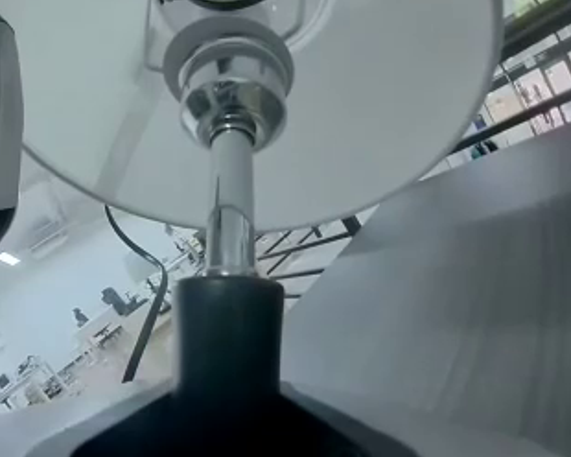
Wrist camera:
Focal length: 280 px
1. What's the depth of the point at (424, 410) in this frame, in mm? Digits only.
244
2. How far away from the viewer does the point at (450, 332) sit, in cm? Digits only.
31.6
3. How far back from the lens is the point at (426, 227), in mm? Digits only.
614
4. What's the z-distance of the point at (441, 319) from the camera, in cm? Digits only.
34.4
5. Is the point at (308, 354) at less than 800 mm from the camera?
Yes
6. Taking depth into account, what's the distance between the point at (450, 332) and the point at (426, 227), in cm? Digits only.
34.3
